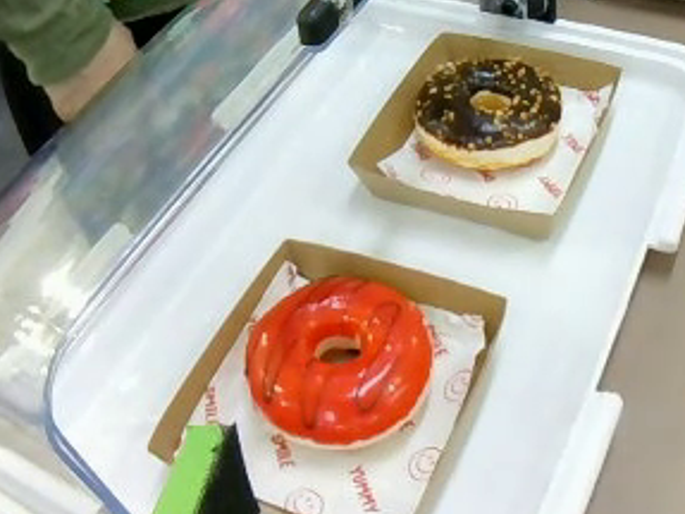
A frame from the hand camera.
Q: Does the width of the red-glazed donut exceed 5 centimetres?
A: Yep.
Q: Who's farther from the camera here, the red-glazed donut or the cardboard box near (392, 127)? Tell me briefly.
A: The cardboard box, by depth.
